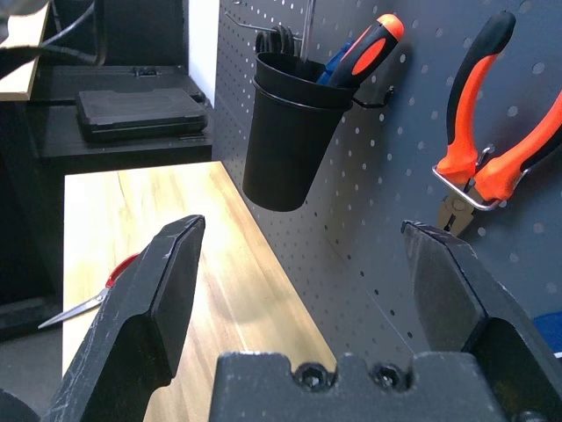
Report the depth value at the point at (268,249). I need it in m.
Roughly 0.564 m from the viewpoint.
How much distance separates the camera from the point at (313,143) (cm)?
Roughly 27.4 cm.
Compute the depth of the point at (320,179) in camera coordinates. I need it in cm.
It's roughly 40.4 cm from the lens.
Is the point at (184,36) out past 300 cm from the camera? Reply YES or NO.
NO.
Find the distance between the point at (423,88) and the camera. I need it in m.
That's 0.256 m.
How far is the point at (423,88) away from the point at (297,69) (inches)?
Straight line: 4.3 in.
